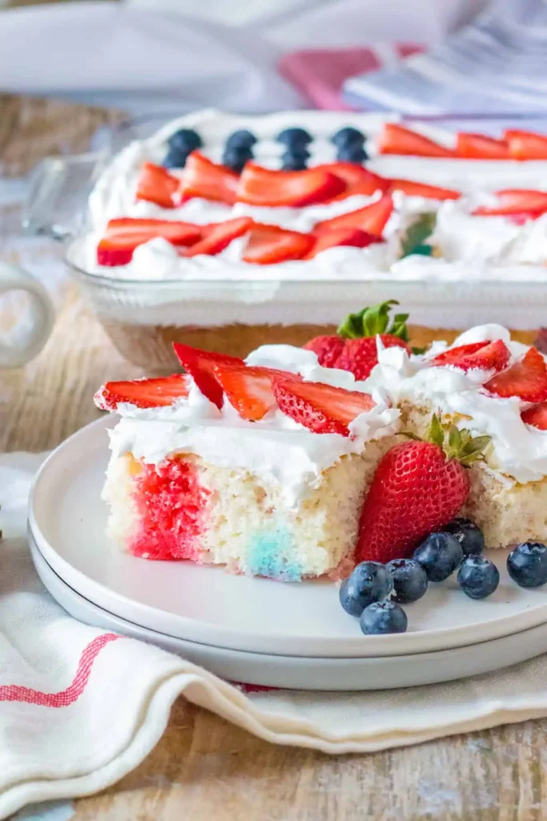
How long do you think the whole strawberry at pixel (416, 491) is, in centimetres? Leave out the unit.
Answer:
4.8
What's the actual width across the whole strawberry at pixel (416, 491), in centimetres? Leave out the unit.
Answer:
2.6
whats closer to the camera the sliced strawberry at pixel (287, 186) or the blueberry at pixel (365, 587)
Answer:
blueberry
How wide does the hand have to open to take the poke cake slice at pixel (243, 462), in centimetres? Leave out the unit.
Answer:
8.1
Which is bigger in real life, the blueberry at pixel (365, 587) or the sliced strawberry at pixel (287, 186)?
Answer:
sliced strawberry
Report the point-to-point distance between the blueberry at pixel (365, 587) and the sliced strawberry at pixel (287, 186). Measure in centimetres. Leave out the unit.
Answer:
29.5
